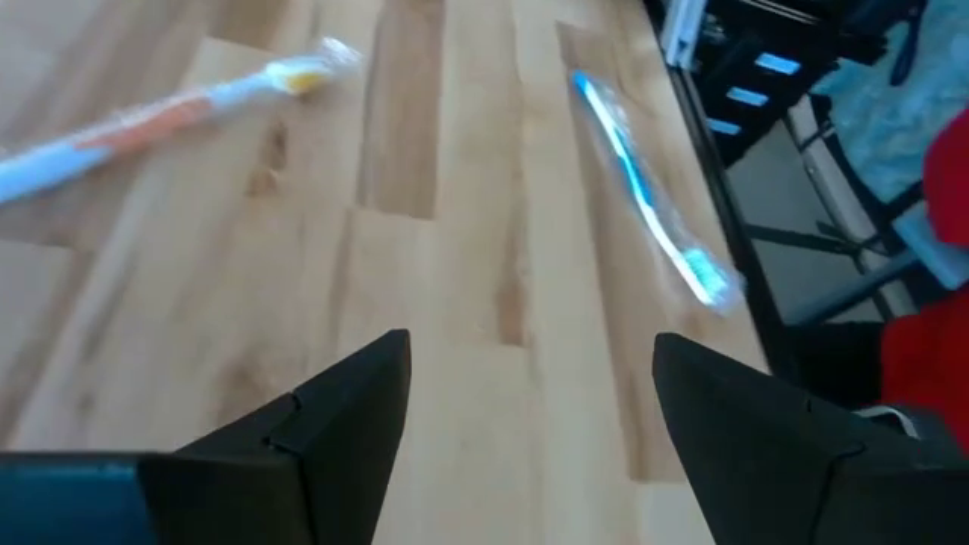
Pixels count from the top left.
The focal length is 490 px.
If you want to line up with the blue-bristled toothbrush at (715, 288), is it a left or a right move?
right
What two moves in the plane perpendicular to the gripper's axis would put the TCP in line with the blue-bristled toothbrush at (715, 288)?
110 millimeters to the right and 39 millimeters down
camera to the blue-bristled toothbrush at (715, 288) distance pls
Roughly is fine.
about 260 millimeters
